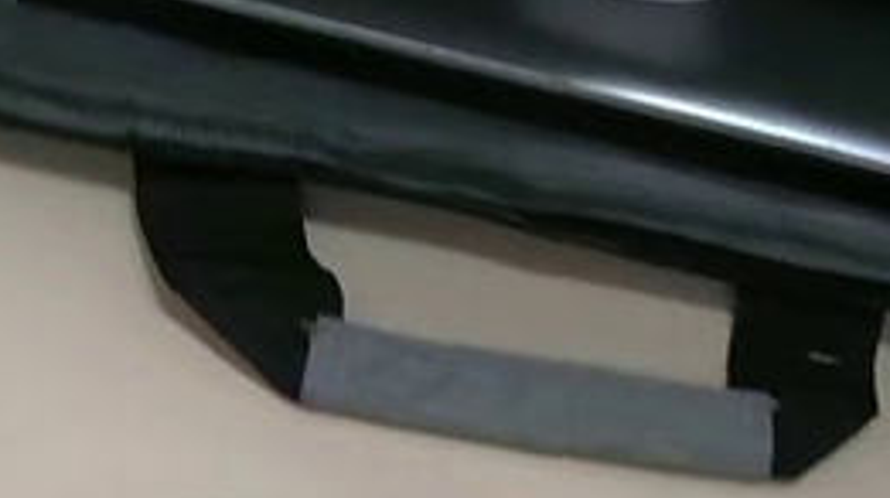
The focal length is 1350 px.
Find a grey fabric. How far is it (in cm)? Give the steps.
Location: (550, 407)
Endpoints: (309, 364), (773, 444)
Span in pixels = sqrt((773 - 309)^2 + (444 - 364)^2) = 471 px
Actual span: about 9.3 cm
Distance from the camera = focal length * actual span / span in pixels = 1350 * 9.3 / 471 = 26.7 cm
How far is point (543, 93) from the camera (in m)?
0.282
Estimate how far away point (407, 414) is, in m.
0.257
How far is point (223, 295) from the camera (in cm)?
26.6
